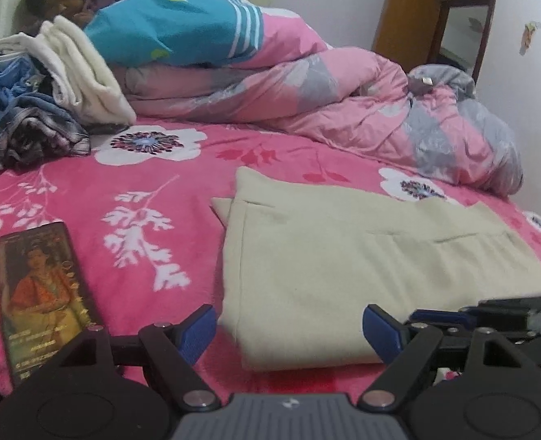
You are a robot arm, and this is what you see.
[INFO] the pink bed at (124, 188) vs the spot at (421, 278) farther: The pink bed at (124, 188).
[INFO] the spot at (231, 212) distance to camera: 26.9 cm.
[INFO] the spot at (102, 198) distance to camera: 30.6 cm.
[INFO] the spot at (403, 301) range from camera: 23.4 cm.
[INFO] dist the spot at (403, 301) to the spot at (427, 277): 6.3 cm.
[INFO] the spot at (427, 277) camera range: 27.5 cm.
